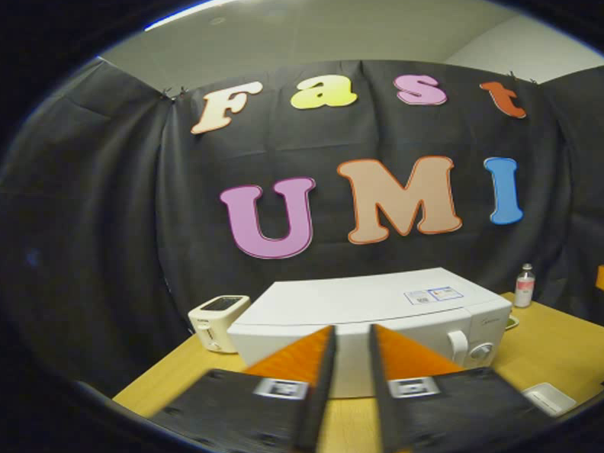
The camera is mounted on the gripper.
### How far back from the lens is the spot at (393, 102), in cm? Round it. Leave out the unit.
66

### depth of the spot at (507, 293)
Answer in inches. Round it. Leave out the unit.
21

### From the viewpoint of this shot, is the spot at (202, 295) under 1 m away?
yes

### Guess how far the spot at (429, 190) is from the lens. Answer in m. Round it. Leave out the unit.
0.65

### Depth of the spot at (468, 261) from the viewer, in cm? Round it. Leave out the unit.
62

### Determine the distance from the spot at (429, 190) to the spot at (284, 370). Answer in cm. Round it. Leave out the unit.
72

